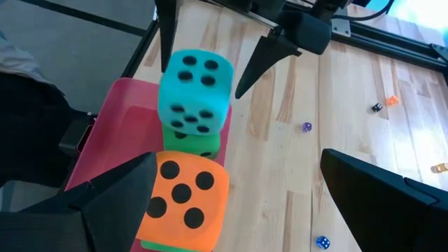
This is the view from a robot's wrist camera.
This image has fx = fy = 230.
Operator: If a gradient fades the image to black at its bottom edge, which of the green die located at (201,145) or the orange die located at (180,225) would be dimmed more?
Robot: the orange die
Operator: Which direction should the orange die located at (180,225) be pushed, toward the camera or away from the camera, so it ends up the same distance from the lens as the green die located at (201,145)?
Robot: away from the camera
